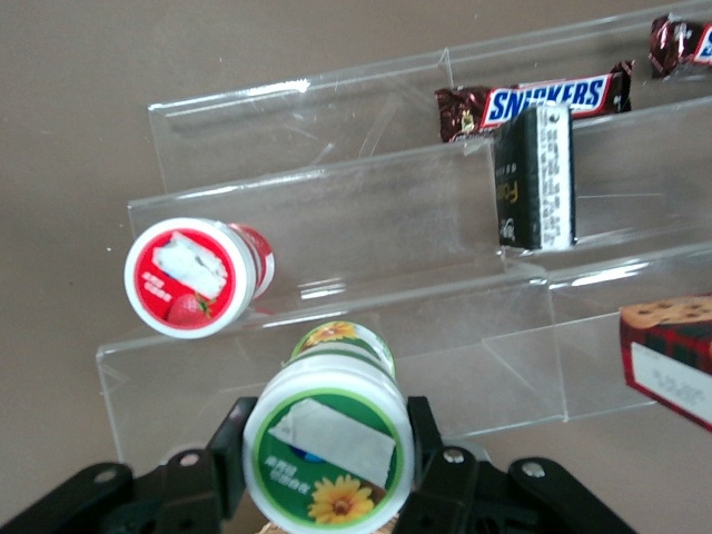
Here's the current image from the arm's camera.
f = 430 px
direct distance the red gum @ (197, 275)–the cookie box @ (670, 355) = 204 mm
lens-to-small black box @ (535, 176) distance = 219 mm
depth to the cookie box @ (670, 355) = 178 mm
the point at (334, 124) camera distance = 353 mm
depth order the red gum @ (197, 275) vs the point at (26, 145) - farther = The point at (26, 145)
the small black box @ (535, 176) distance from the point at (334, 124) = 188 mm
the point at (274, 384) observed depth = 135 mm
